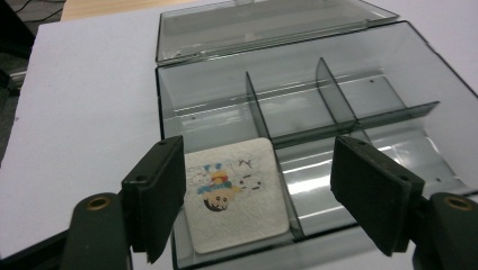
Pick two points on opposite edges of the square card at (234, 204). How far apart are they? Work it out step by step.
Real span ≈ 5.7 cm
Endpoints: (221, 147), (243, 243)
Apparent span = sqrt((243 - 221)^2 + (243 - 147)^2) = 98 px
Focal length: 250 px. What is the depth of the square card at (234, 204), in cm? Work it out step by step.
Depth = focal length * real span / apparent span = 250 * 5.7 / 98 = 14.5 cm
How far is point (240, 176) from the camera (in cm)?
14.8
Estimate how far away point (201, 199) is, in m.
0.145
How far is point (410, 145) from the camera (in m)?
0.175
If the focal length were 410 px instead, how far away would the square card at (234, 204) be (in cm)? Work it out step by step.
Depth = focal length * real span / apparent span = 410 * 5.7 / 98 = 23.8 cm
